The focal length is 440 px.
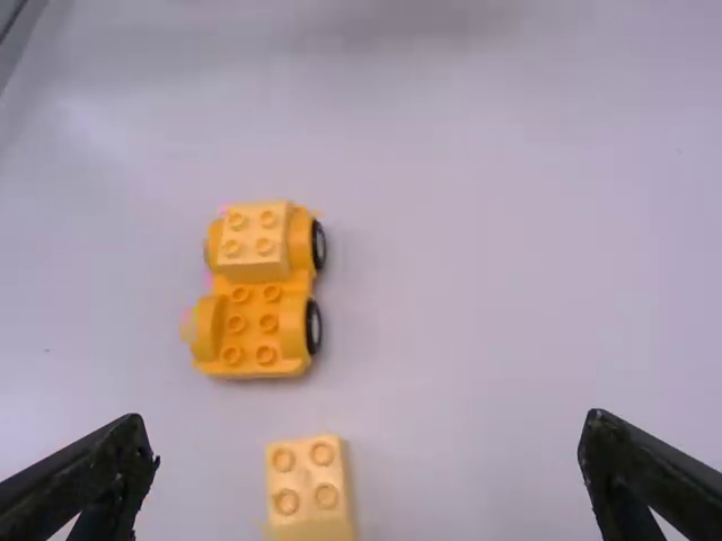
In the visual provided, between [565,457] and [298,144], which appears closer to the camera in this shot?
[565,457]

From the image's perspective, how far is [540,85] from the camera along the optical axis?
0.993 ft

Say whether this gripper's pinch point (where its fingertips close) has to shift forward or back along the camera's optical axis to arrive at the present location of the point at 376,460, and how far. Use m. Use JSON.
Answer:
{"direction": "forward", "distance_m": 0.104}

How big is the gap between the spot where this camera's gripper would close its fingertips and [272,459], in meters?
0.104

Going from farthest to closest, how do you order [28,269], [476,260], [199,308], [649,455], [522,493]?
[28,269]
[476,260]
[199,308]
[522,493]
[649,455]

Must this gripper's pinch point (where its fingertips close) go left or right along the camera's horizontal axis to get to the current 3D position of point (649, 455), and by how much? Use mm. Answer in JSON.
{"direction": "right", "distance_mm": 47}

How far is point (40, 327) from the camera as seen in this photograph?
0.250m

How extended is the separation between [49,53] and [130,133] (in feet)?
0.490

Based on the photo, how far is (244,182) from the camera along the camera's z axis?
0.943 feet

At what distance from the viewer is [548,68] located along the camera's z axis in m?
0.310

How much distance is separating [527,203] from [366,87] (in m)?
0.147

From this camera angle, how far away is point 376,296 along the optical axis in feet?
0.781

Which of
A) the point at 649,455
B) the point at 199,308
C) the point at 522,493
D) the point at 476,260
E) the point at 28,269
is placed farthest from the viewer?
the point at 28,269

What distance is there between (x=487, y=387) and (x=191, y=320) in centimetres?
14.3

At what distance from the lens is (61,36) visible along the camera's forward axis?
39.4cm

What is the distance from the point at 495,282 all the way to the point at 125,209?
0.774 ft

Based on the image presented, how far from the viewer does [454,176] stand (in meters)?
0.272

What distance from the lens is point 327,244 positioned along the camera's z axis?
0.258m

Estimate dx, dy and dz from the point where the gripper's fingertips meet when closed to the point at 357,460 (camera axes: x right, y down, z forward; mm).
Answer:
(-3, 49, 105)

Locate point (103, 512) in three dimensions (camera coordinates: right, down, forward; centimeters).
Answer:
(-4.9, 4.4, 8.2)

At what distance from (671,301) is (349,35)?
295 mm

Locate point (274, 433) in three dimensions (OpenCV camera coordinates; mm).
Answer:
(-42, 75, 209)

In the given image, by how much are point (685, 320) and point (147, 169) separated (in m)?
0.332

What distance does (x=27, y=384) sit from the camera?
0.767 ft

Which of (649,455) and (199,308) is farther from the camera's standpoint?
(199,308)

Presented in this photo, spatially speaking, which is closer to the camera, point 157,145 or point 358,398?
point 358,398

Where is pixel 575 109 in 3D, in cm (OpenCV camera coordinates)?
(14.0, -10.9, 28.9)
